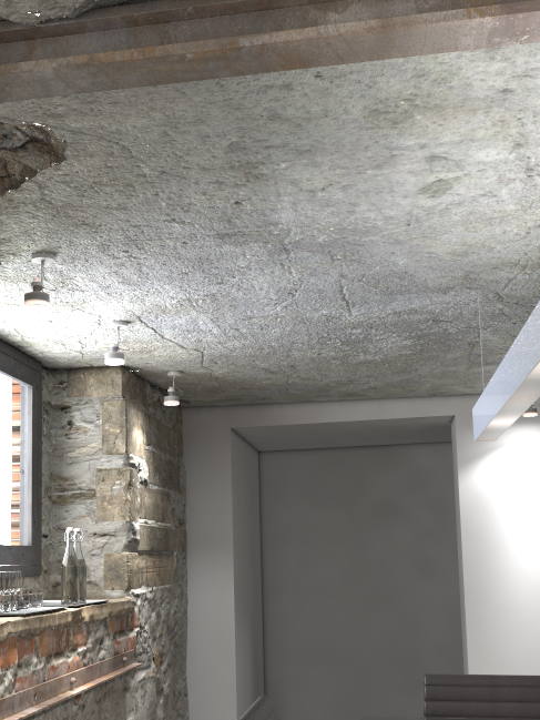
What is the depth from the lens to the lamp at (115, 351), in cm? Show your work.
Edges: (121, 319), (113, 366)
Real size across the view ≈ 17.9 cm
Apparent size = sqrt((121 - 113)^2 + (366 - 319)^2) = 48 px
Focal length ≈ 980 px
Depth = focal length * real size / apparent size = 980 * 17.9 / 48 = 365.5 cm
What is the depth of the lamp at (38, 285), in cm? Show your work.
Edges: (44, 250), (36, 308)
Real size across the view ≈ 17.4 cm
Apparent size = sqrt((44 - 36)^2 + (308 - 250)^2) = 59 px
Depth = focal length * real size / apparent size = 980 * 17.4 / 59 = 289.0 cm
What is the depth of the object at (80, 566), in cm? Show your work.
Edges: (80, 527), (82, 604)
Real size across the view ≈ 31.1 cm
Apparent size = sqrt((82 - 80)^2 + (604 - 527)^2) = 77 px
Depth = focal length * real size / apparent size = 980 * 31.1 / 77 = 395.8 cm
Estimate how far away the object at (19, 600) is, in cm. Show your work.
Edges: (0, 607), (43, 600)
Real size across the view ≈ 16.0 cm
Apparent size = sqrt((43 - 0)^2 + (607 - 600)^2) = 44 px
Depth = focal length * real size / apparent size = 980 * 16.0 / 44 = 356.4 cm
